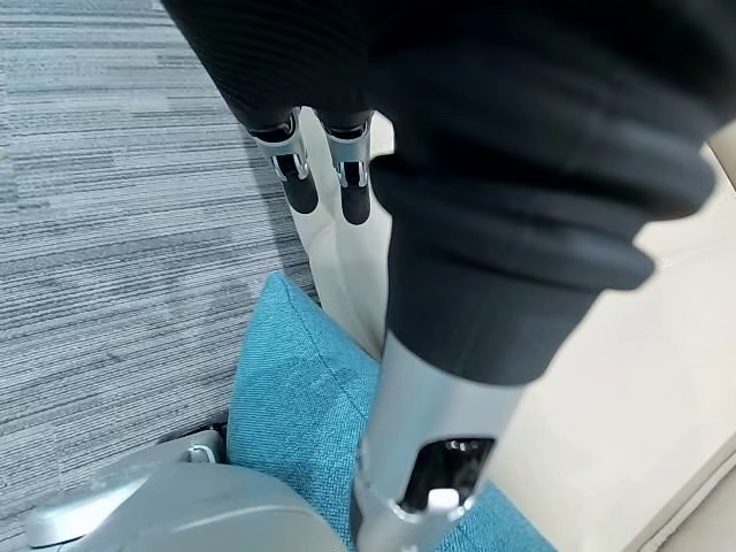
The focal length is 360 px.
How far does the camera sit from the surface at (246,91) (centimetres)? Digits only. 8.5
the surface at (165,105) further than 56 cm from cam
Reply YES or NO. YES
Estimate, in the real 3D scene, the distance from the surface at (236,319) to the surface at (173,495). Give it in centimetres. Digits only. 54.2
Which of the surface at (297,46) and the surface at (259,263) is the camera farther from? surface at (259,263)
